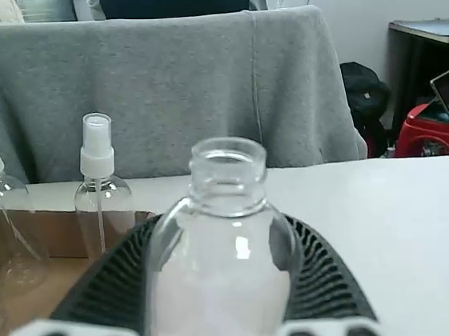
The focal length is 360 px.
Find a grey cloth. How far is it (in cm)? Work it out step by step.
Pixel: (255, 75)
Edge pixels: (163, 20), (172, 174)
Span in pixels = √((172 − 163)² + (174 − 20)²) = 154 px
Physical span ≈ 19.2 cm
Depth = focal length × physical span / span in pixels = 360 × 19.2 / 154 = 44.9 cm
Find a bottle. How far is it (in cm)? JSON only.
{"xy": [104, 206], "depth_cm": 26.5}
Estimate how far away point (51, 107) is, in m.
0.44
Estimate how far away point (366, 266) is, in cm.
32.7
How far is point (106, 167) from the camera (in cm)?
25.2
